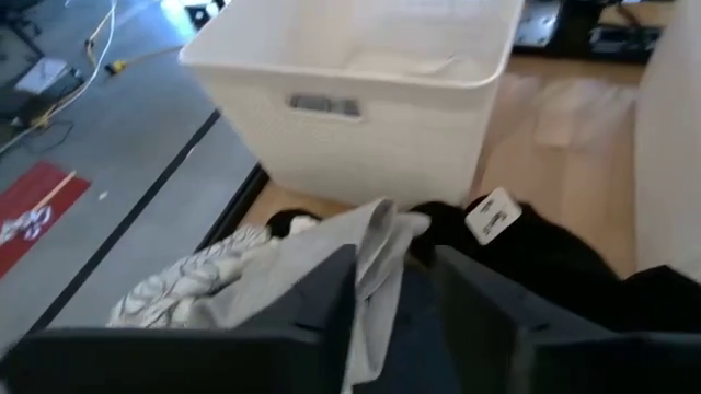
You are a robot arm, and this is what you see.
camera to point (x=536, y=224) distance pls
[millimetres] 361
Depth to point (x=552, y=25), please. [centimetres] 57.4
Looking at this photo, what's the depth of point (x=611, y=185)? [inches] 16.3
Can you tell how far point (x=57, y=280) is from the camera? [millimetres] 1561
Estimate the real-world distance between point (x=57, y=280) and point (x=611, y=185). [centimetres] 202.4
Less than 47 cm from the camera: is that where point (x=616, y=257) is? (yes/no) Yes.
